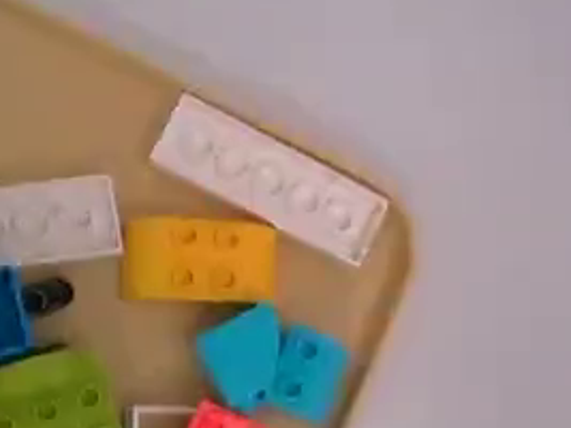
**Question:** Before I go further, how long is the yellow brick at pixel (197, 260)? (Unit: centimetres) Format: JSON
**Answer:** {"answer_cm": 6.0}

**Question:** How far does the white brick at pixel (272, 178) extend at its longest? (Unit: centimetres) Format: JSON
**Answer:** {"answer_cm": 9.6}

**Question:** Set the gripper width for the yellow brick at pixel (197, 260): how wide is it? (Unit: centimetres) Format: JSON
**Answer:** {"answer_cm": 3.3}

